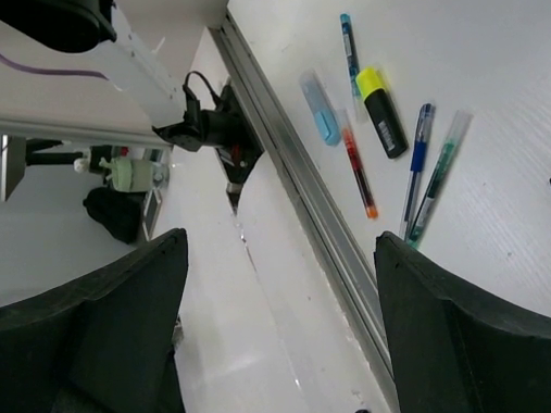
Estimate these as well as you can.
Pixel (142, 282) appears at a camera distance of 10.9 cm.
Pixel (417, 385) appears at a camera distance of 9.6 cm.
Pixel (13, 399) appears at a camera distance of 6.4 cm.
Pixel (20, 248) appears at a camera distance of 275.2 cm.
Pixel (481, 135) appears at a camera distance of 35.1 cm.
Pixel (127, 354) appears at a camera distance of 10.1 cm.
